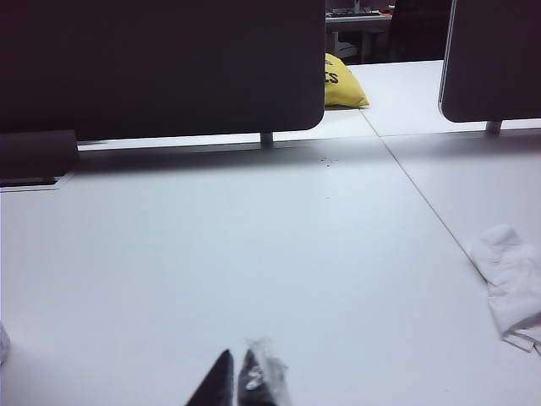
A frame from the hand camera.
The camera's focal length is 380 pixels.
3D distance between the crumpled white cloth at pixel <510, 278> and the yellow bag at pixel <343, 85> ... 61 cm.
camera depth of the yellow bag at pixel <343, 85> ... 84 cm.
distance camera to the spot at <348, 312> ... 32 cm.
depth offset the crumpled white cloth at pixel <510, 278> relative to the spot at <78, 392> ... 6 cm.
point-to-point distance the spot at <479, 375>–the spot at <348, 312> ... 10 cm.
3D dist the spot at <78, 392> to the spot at <80, 121> ... 50 cm.
the spot at <147, 250> distance from lens ... 41 cm.
